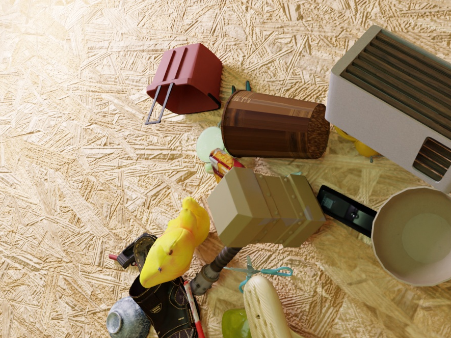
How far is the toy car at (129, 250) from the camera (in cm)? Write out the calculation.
Edges: (118, 262), (149, 233)
Real size ≈ 9.6 cm
Size in the image = √((149 − 118)² + (262 − 233)²) = 42 px
Focal length ≈ 470 px
Distance from the camera = focal length × real size / size in the image = 470 × 9.6 / 42 = 107.4 cm
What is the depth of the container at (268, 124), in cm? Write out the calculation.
Edges: (220, 124), (329, 126)
Real size ≈ 20.4 cm
Size in the image = √((329 − 220)² + (126 − 124)²) = 109 px
Distance from the camera = focal length × real size / size in the image = 470 × 20.4 / 109 = 88.0 cm
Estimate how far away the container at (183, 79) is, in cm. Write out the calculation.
Edges: (144, 123), (220, 61)
Real size ≈ 21.5 cm
Size in the image = √((220 − 144)² + (123 − 61)²) = 98 px
Distance from the camera = focal length × real size / size in the image = 470 × 21.5 / 98 = 103.1 cm
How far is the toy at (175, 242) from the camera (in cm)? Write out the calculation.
Edges: (203, 207), (148, 288)
Real size ≈ 19.4 cm
Size in the image = √((203 − 148)² + (288 − 207)²) = 98 px
Distance from the camera = focal length × real size / size in the image = 470 × 19.4 / 98 = 93.0 cm
